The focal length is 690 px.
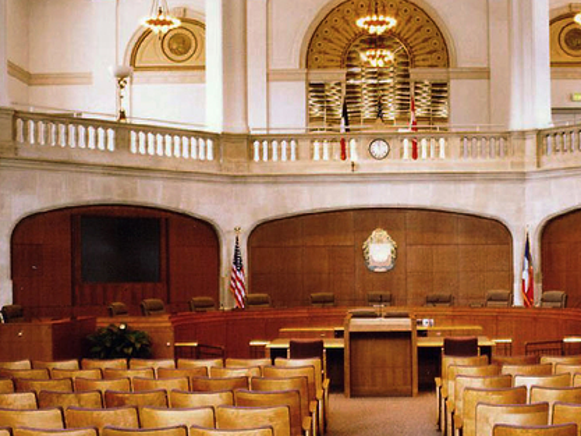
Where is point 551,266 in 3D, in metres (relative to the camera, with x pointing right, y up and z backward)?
(5.47, -1.01, -13.85)

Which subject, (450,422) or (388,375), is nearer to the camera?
(450,422)

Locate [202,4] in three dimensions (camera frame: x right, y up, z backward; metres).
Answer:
(-2.17, 5.47, -18.88)

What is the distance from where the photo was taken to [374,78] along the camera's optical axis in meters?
18.2

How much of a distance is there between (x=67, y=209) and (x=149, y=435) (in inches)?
415

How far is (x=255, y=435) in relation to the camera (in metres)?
3.45

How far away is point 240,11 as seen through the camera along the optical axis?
15.0 m

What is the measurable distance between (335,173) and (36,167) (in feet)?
18.2

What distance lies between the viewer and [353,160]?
1453 centimetres

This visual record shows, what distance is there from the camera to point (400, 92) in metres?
18.1

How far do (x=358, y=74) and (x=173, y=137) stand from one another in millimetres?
6021

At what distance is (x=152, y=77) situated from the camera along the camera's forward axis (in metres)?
19.1

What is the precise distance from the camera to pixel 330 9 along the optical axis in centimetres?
1827

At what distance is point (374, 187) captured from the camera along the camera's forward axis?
14579mm

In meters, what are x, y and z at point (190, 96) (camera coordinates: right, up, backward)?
(-2.55, 3.15, -19.09)

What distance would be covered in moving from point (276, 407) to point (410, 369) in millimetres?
4927

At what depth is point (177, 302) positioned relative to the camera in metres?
14.3

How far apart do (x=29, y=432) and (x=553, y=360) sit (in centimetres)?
468

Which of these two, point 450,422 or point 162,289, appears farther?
point 162,289

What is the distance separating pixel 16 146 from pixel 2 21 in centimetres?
214

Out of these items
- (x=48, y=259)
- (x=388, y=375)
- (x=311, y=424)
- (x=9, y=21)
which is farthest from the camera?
(x=9, y=21)

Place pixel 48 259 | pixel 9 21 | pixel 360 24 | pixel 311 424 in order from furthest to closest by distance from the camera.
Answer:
1. pixel 9 21
2. pixel 360 24
3. pixel 48 259
4. pixel 311 424

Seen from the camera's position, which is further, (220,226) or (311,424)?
(220,226)
